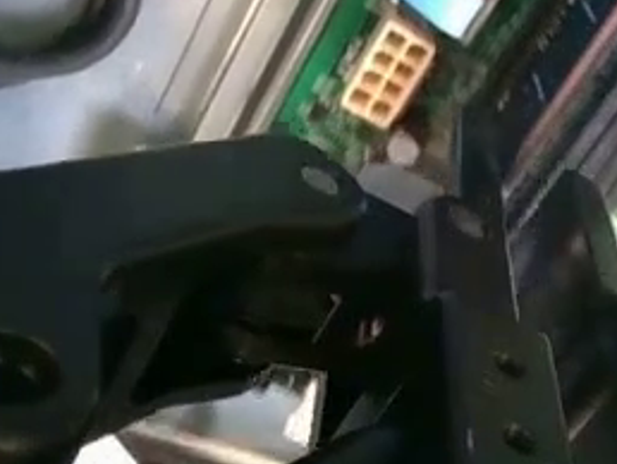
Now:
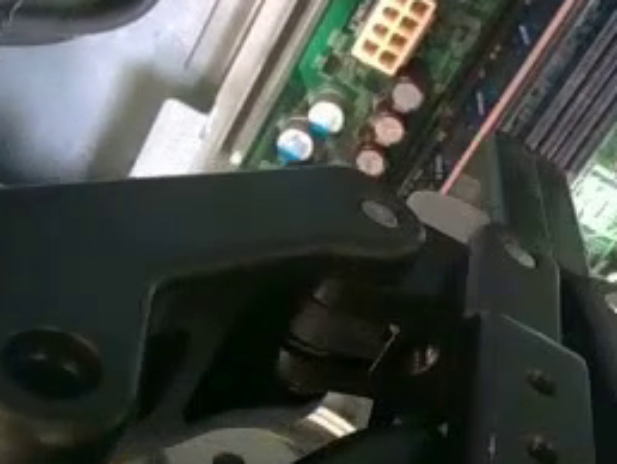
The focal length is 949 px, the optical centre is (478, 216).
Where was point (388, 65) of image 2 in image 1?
[382, 117]
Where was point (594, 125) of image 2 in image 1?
[615, 179]
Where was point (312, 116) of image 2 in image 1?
hidden
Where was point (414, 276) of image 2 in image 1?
moved
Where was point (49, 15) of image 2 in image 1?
out of view
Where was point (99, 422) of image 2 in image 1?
on the gripper
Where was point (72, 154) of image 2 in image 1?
hidden
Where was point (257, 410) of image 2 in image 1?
on the gripper
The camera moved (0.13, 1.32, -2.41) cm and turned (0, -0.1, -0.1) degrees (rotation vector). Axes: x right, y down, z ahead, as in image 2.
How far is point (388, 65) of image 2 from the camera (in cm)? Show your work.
Same point in image 1: (382, 117)
Lens distortion: small
Corrected for the turn = (382, 117) rotated by (0, 0.1, 0.1) degrees = (384, 117)
Disparity in y = 117 - 65 = 52 px
Pixels from centre = 117 - 216 = -99 px
Depth = (focal length * move down - pixels from centre * move ahead) / disparity = (949 * 1.32 - (-99) * (-2.41)) / 52 = (1252.68 - 238.59) / 52 = 1014.09 / 52 = 19.5 cm
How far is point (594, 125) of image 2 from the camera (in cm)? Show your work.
Same point in image 1: (615, 179)
Lens distortion: small
Corrected for the turn = (615, 179) rotated by (0, 0.1, 0.1) degrees = (617, 179)
Disparity in y = 179 - 125 = 54 px
Pixels from centre = 179 - 216 = -37 px
Depth = (focal length * move down - pixels from centre * move ahead) / disparity = (949 * 1.32 - (-37) * (-2.41)) / 54 = (1252.68 - 89.17) / 54 = 1163.51 / 54 = 21.5 cm
